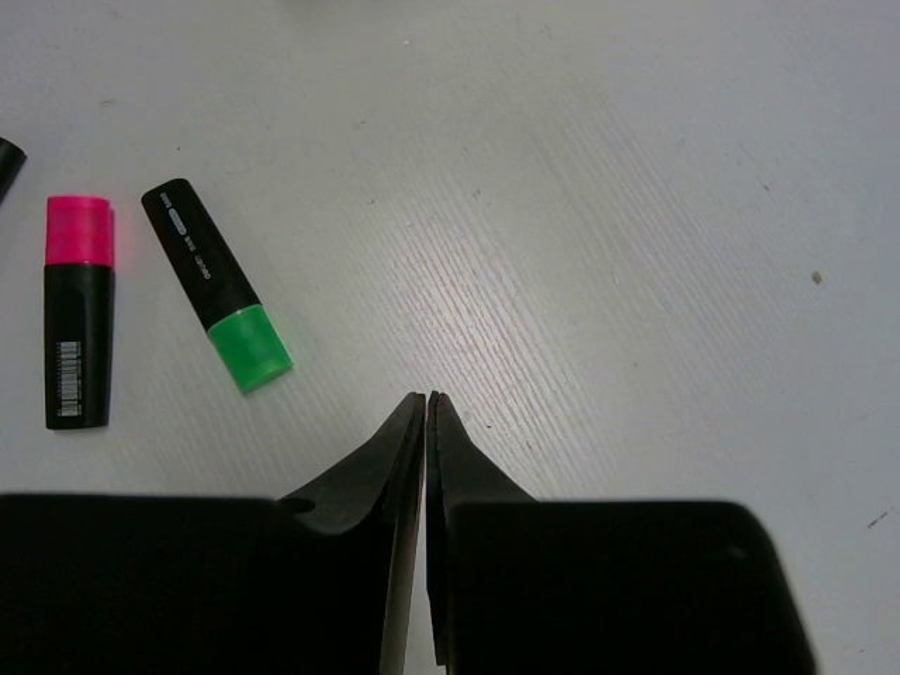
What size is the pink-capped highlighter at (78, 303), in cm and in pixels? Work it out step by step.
Real span ≈ 10.4 cm
Edges: (78, 196), (78, 428)
Span in pixels = 428 - 196 = 232 px
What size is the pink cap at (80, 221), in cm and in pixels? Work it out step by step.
Real span ≈ 3.1 cm
Edges: (79, 262), (81, 196)
Span in pixels = sqrt((81 - 79)^2 + (262 - 196)^2) = 66 px
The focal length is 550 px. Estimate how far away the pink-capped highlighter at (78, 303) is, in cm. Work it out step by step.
Distance = focal length * real span / span in pixels = 550 * 10.4 / 232 = 24.7 cm
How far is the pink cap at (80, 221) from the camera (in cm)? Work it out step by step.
Distance = focal length * real span / span in pixels = 550 * 3.1 / 66 = 25.8 cm
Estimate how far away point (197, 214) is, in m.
0.254
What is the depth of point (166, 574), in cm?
3.1
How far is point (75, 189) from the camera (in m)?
0.261
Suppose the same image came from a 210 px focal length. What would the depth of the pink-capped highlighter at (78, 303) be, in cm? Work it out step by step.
Distance = focal length * real span / span in pixels = 210 * 10.4 / 232 = 9.4 cm
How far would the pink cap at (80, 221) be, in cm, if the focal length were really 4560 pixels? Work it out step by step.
Distance = focal length * real span / span in pixels = 4560 * 3.1 / 66 = 214.2 cm
